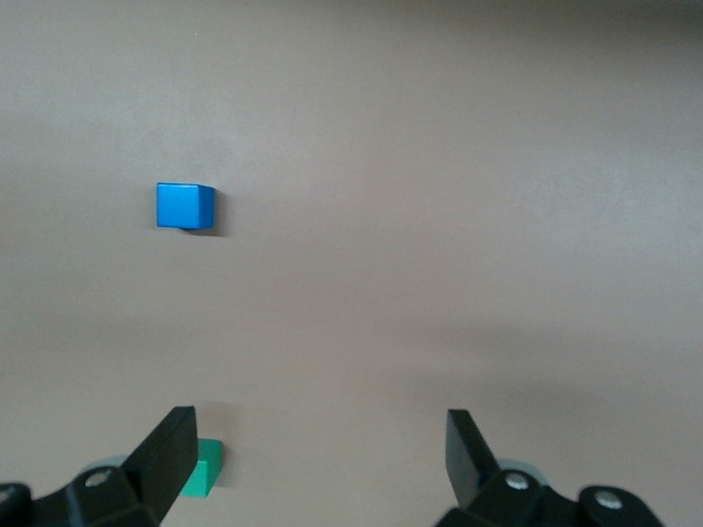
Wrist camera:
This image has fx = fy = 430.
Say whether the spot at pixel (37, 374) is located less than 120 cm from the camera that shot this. Yes.
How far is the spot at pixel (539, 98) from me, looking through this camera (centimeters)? Around 50.8 cm.
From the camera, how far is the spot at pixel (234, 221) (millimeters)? It's 529 mm away.
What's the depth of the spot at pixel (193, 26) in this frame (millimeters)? The depth is 502 mm.
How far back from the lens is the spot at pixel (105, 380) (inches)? Estimated at 21.8 in.
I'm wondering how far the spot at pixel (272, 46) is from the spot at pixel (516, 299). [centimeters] My estimate is 43.0 cm.
